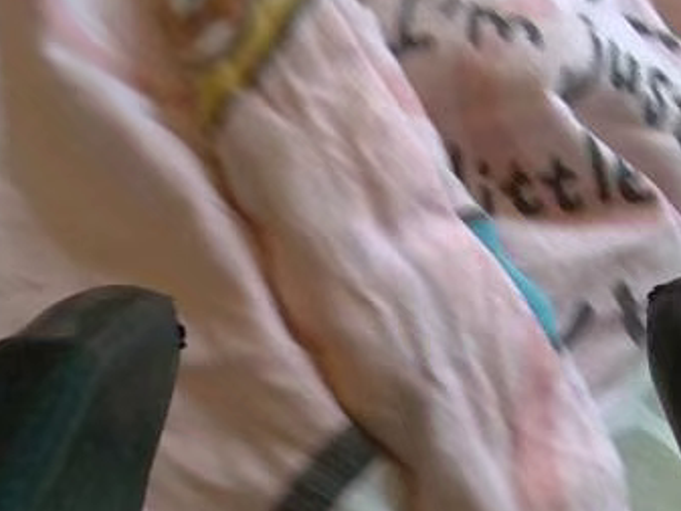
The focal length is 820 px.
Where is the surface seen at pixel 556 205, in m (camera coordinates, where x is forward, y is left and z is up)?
(0.184, -0.049, 0.011)

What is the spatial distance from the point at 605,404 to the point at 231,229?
9.8 centimetres

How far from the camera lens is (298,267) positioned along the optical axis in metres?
0.17

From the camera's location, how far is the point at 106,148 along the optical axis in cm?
19.5

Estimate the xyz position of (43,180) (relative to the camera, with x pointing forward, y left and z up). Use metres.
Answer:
(0.202, 0.071, 0.017)

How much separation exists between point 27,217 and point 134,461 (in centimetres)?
13.0

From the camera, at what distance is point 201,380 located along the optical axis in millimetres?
169

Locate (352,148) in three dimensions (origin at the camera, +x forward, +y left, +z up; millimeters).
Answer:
(172, -3, 22)

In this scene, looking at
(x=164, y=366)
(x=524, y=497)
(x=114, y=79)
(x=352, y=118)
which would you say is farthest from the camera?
(x=114, y=79)

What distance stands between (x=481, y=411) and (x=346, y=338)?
0.03 metres

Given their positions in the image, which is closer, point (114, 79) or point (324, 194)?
point (324, 194)

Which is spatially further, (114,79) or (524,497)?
(114,79)

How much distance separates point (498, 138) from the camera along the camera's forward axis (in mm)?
183

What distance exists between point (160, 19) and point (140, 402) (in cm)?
14.4

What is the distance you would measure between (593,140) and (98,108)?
11.5cm

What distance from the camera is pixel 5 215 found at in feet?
0.67

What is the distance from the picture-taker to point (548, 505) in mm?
152

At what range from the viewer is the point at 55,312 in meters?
0.09

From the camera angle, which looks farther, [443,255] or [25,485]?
[443,255]

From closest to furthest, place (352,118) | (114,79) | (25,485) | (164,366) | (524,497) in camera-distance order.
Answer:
(25,485), (164,366), (524,497), (352,118), (114,79)

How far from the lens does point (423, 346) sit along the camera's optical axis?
6.12 inches

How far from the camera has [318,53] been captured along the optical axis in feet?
0.60
